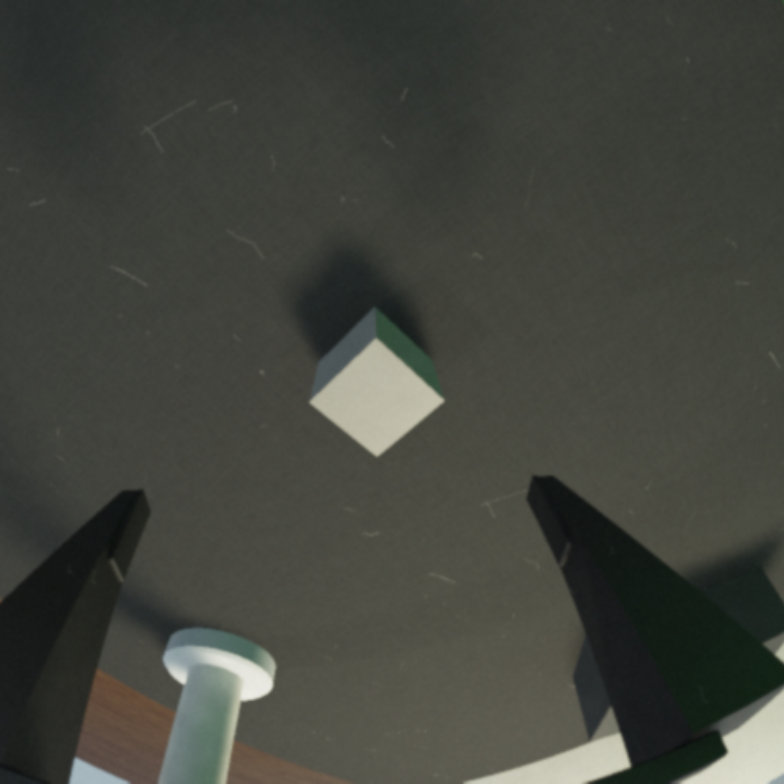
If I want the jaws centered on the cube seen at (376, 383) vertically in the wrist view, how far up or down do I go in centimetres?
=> Up by 0.5 centimetres
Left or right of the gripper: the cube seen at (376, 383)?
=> Right
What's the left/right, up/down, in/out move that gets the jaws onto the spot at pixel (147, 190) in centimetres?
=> Left by 7.7 centimetres / up by 7.5 centimetres / forward by 9.9 centimetres
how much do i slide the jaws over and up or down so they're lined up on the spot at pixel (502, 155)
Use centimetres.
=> Right by 6.6 centimetres / up by 8.8 centimetres
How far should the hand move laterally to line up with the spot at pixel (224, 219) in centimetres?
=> Left by 4.4 centimetres
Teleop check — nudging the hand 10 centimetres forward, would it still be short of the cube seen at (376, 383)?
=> No
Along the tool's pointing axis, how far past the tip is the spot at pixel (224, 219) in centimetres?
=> 9.6 centimetres
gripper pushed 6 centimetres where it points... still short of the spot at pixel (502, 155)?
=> Yes
